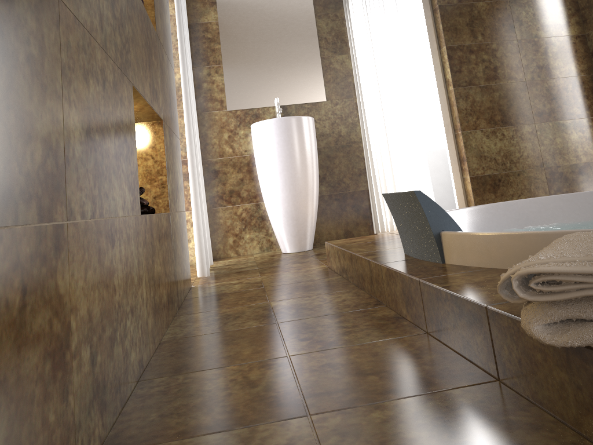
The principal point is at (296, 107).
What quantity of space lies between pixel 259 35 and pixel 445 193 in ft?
12.5

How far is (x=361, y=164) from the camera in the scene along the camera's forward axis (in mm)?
3836

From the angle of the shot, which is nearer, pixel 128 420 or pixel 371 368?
pixel 128 420

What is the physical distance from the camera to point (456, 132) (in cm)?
406

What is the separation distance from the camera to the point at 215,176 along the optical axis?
12.1ft

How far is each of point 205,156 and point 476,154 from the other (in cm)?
212

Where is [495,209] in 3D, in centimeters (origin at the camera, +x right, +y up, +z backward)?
(98, -50, -246)

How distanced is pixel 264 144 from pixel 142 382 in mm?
2332

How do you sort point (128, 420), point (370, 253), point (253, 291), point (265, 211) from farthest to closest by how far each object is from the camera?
point (265, 211)
point (253, 291)
point (370, 253)
point (128, 420)

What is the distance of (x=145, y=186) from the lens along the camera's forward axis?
189 cm

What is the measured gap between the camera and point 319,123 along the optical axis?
152 inches

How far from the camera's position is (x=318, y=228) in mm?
3703

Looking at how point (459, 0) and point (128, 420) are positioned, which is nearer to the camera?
point (128, 420)

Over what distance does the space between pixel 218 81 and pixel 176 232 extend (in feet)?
6.33

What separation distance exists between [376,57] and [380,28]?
0.24 metres

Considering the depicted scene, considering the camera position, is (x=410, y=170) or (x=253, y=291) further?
(x=410, y=170)

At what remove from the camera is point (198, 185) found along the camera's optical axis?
8.63ft

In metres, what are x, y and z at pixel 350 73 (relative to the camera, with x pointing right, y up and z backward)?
(0.43, 0.27, -3.97)

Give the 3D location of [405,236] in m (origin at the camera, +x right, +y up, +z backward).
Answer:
(0.35, -0.42, -1.62)

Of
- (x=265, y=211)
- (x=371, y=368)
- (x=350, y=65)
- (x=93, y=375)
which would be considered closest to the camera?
(x=93, y=375)

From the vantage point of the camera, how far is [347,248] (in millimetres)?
2061

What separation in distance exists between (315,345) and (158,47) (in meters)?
1.31

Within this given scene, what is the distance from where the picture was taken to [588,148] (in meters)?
4.08
